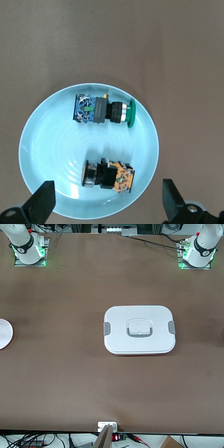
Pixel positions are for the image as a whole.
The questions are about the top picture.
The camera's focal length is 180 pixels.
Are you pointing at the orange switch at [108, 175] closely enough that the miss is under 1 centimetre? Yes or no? No.
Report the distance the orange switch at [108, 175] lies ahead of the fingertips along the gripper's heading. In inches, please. Around 2.8 inches to go.
